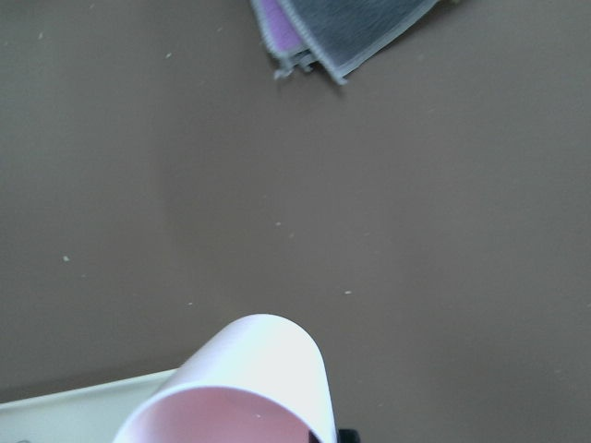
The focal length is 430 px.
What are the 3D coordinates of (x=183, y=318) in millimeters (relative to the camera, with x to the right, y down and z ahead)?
(-80, 70, 301)

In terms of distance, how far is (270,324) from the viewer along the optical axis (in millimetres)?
183

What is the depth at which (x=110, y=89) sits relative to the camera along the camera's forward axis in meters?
0.306

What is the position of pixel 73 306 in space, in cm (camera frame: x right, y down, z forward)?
(-17.0, 6.6, 32.4)

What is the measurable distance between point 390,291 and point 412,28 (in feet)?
0.518

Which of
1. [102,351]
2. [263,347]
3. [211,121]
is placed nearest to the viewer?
[263,347]

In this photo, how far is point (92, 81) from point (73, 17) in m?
0.050

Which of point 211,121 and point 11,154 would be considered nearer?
point 211,121

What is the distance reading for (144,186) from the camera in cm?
30.3

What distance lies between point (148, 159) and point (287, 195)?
0.105m

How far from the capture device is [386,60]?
0.256 m

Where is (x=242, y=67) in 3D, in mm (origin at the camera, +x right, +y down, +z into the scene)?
(-36, -100, 280)

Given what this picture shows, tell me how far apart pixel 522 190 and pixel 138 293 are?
0.854 feet

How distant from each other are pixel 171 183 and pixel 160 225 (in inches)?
1.23

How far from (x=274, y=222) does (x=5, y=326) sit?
0.244 metres

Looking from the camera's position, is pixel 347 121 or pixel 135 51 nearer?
pixel 347 121

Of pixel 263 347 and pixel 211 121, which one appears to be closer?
pixel 263 347

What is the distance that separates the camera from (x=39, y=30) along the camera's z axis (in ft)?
1.045

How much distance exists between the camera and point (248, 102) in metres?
0.280

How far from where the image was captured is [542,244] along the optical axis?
24.0 centimetres

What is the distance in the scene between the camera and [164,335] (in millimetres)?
305

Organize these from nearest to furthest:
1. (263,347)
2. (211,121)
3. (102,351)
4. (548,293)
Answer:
(263,347) < (548,293) < (211,121) < (102,351)

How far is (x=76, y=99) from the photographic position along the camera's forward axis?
31.3 centimetres
